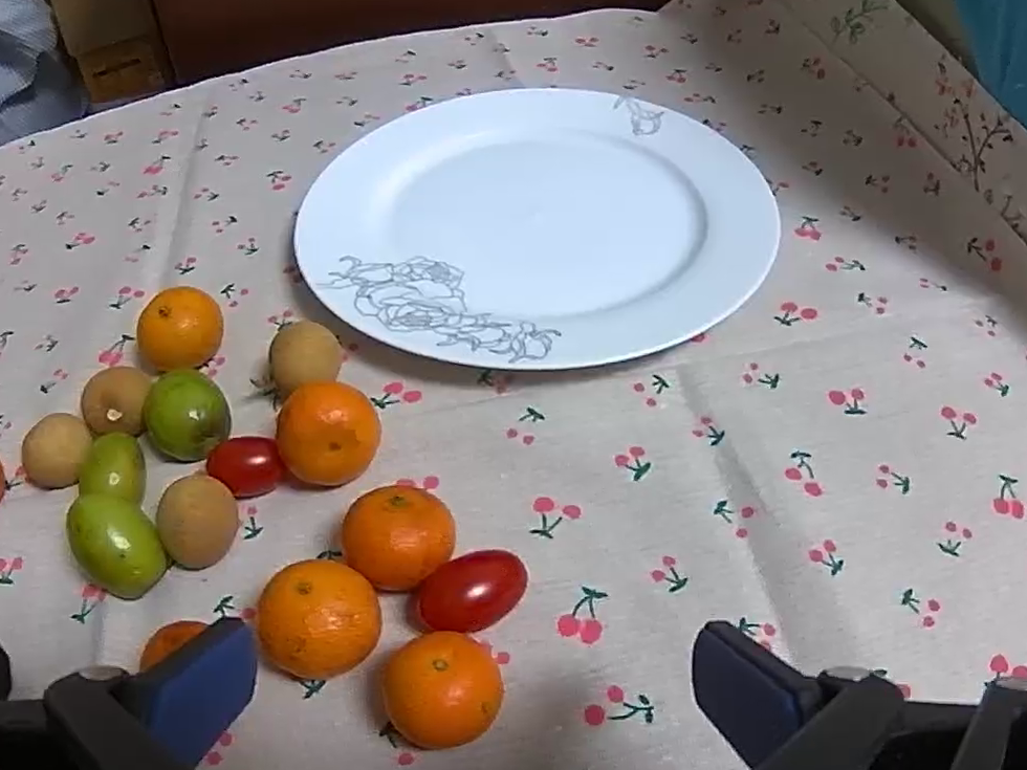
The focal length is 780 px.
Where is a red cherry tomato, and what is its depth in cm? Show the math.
Pixel: (475, 591)
Edge pixels: (418, 619), (524, 566)
Size in the image = √((524 − 418)² + (619 − 566)²) = 119 px
Real size ≈ 3.2 cm
Distance = focal length × real size / size in the image = 780 × 3.2 / 119 = 21.0 cm
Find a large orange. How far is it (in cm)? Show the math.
Pixel: (440, 685)
Edge pixels: (385, 705), (500, 673)
Size in the image = √((500 − 385)² + (705 − 673)²) = 119 px
Real size ≈ 2.9 cm
Distance = focal length × real size / size in the image = 780 × 2.9 / 119 = 19.0 cm
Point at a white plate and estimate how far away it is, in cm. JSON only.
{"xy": [522, 226], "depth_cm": 32.5}
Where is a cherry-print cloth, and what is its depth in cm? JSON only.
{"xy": [930, 467], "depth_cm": 23.1}
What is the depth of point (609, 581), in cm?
22.0
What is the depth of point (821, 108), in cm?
36.2
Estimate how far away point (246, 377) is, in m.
0.288
